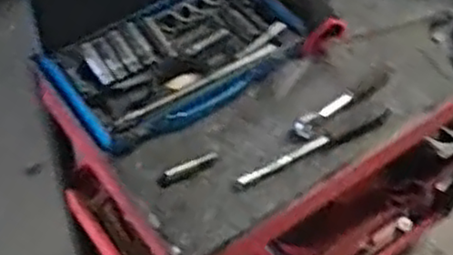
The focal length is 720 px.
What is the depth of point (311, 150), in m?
0.848
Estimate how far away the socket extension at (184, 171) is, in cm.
84.5
